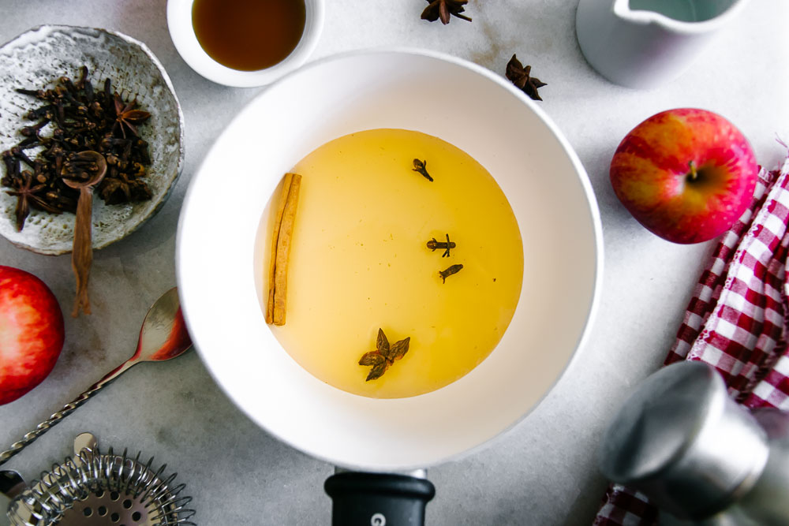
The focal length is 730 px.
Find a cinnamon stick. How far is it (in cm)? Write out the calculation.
Position in the image: (274, 244)
Endpoints: (266, 322), (286, 173)
Size in pixels = √((286 − 266)² + (322 − 173)²) = 150 px
True size ≈ 7.7 cm
Distance from the camera = focal length × true size ÷ size in pixels = 730 × 7.7 ÷ 150 = 37.5 cm
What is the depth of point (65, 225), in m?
0.356
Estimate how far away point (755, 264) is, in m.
0.358
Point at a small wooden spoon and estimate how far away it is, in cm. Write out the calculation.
Position in the image: (84, 227)
Endpoints: (77, 315), (90, 150)
Size in pixels = √((90 − 77)² + (315 − 150)²) = 166 px
True size ≈ 7.7 cm
Distance from the camera = focal length × true size ÷ size in pixels = 730 × 7.7 ÷ 166 = 33.9 cm
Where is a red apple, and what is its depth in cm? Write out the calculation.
Position in the image: (684, 174)
Endpoints: (611, 166), (755, 182)
Size in pixels = √((755 − 611)² + (182 − 166)²) = 145 px
True size ≈ 6.7 cm
Distance from the camera = focal length × true size ÷ size in pixels = 730 × 6.7 ÷ 145 = 33.7 cm
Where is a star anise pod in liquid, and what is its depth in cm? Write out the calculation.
Position in the image: (383, 355)
Endpoints: (366, 380), (409, 337)
Size in pixels = √((409 − 366)² + (380 − 337)²) = 61 px
True size ≈ 3.1 cm
Distance from the camera = focal length × true size ÷ size in pixels = 730 × 3.1 ÷ 61 = 37.1 cm
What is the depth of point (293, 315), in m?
0.380
